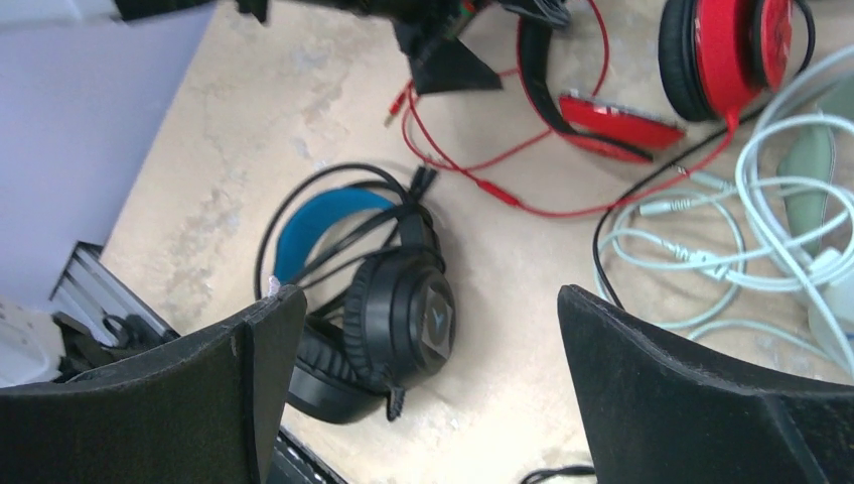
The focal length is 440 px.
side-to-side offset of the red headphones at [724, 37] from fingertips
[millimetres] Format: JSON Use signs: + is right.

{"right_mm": 162}

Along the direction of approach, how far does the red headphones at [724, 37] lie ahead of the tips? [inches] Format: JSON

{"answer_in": 6.3}

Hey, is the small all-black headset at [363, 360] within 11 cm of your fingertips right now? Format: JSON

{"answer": false}

